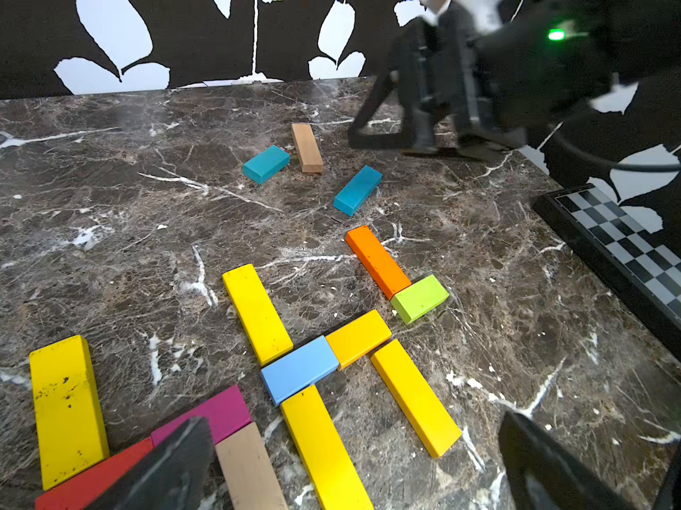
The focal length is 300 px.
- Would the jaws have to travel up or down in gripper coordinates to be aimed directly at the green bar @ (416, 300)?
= down
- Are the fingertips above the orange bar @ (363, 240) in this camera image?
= No.
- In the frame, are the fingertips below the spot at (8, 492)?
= No.
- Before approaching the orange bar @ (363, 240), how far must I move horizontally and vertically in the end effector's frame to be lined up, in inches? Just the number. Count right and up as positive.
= [0.6, -2.1]
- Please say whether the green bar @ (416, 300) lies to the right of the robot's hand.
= Yes.
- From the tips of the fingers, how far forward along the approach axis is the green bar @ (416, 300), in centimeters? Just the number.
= 20.2
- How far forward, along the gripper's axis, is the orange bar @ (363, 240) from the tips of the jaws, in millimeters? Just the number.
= 260
